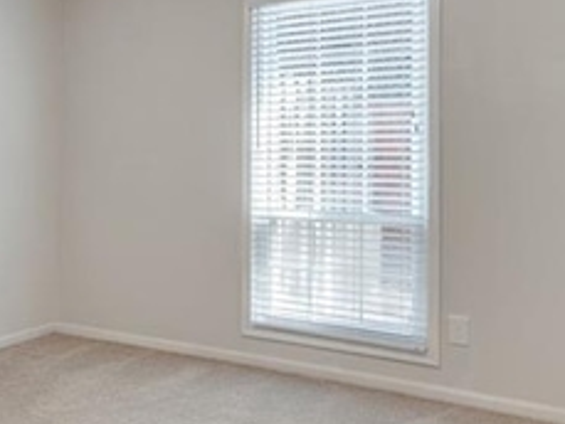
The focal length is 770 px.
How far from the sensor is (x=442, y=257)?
3.89 metres

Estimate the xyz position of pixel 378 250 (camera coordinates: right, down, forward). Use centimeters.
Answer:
(46, 18, 407)

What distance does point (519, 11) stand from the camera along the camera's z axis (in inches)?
144

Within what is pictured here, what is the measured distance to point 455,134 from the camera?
12.5ft

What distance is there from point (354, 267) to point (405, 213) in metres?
0.41

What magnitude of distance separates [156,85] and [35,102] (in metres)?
0.83

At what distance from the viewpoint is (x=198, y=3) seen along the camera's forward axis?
4462 mm

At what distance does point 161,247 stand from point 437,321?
169 cm

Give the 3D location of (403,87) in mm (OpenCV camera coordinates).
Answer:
(580, -628, 3932)

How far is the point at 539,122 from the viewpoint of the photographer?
366cm

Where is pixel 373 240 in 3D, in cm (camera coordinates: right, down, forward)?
(44, 13, 408)

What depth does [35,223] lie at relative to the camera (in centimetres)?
481

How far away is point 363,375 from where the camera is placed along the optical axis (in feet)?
13.5

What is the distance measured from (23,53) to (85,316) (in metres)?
1.76

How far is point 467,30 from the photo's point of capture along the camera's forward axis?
3768mm

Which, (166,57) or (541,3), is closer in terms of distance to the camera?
(541,3)

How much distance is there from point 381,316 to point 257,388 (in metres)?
0.73

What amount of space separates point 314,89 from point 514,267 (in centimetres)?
131

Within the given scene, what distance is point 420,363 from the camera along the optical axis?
398 centimetres

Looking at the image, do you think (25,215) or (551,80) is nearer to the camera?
(551,80)

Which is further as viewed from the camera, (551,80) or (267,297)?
(267,297)
